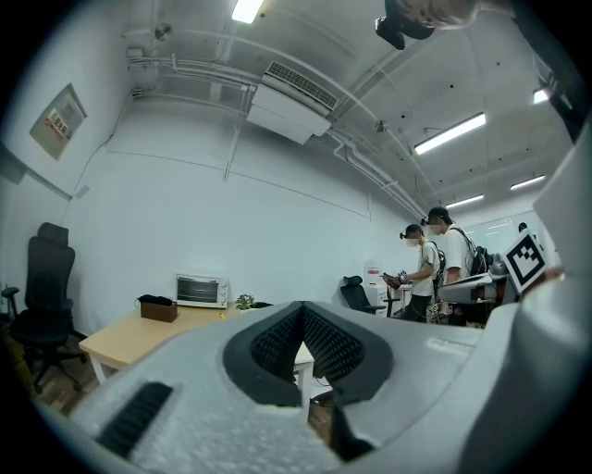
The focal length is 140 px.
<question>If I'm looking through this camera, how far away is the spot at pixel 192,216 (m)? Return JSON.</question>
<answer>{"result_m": 1.154}</answer>
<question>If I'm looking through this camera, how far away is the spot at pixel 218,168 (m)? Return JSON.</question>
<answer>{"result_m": 1.333}</answer>
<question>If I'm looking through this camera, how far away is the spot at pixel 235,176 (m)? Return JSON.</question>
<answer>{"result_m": 1.423}</answer>
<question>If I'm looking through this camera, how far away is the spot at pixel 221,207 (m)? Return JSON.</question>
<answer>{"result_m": 1.307}</answer>
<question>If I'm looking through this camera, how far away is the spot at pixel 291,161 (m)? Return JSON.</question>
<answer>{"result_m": 1.855}</answer>
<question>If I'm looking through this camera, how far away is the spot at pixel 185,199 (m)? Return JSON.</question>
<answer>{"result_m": 1.130}</answer>
